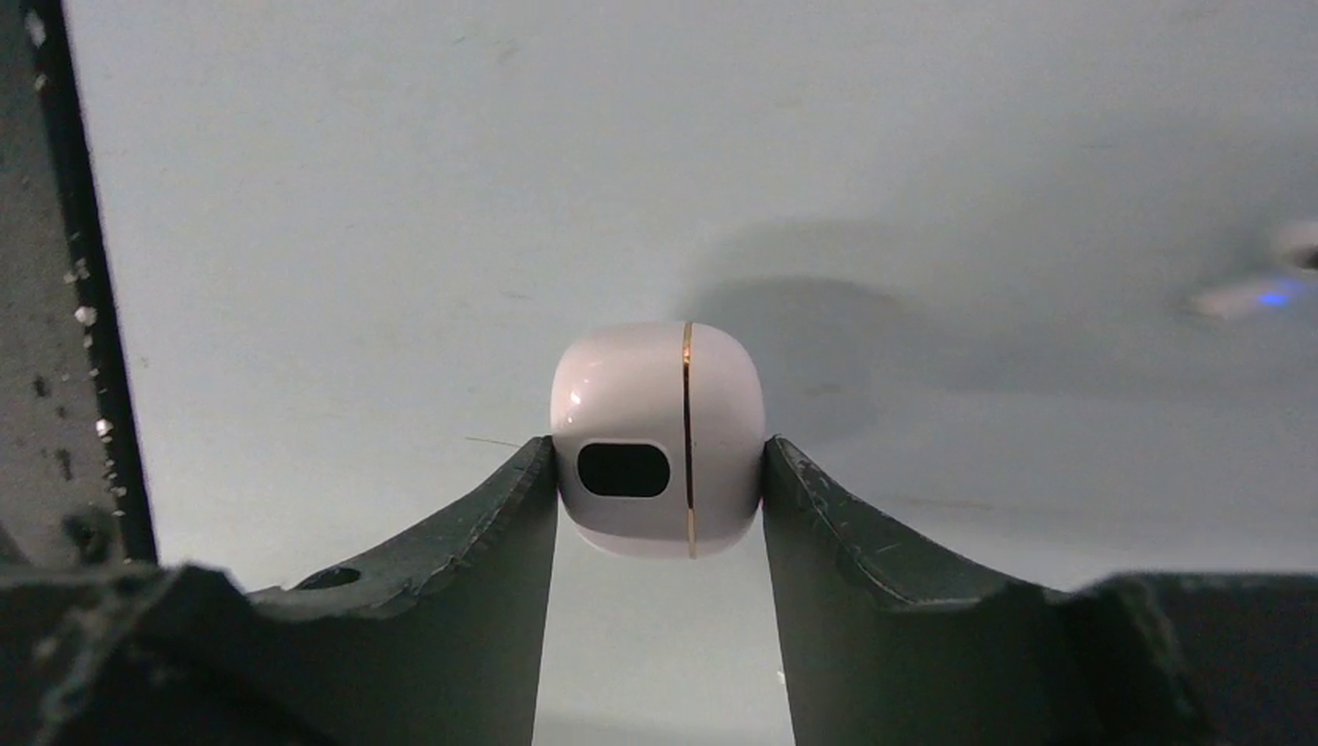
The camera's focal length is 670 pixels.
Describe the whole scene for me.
Two dark gripper fingers hold a small, glossy white object above a pale, slightly marked surface. A black edge with white specks runs down the left side, next to a grey area. At the right edge there is a blurry pale item with a spot of blue light.

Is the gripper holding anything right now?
Yes, its two dark fingers are pinching a small, rounded white object from both sides.

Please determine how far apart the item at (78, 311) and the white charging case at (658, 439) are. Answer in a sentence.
Between the item at (78, 311) and the white charging case at (658, 439), the distance is 0.157 metres.

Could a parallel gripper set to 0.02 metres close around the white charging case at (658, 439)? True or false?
False

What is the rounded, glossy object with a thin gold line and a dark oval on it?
It looks like a small white case, possibly for wireless earbuds.

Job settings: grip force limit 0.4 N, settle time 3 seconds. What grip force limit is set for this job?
0.4 N

